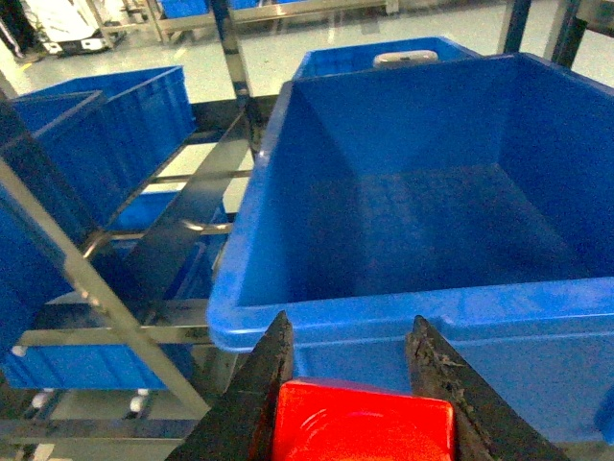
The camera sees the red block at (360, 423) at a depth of 2.6 inches.
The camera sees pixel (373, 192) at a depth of 23.7 inches.
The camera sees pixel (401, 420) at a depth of 2.7 inches.
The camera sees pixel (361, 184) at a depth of 24.5 inches.
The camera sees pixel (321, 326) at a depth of 7.2 inches.
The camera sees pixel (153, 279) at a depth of 19.6 inches.
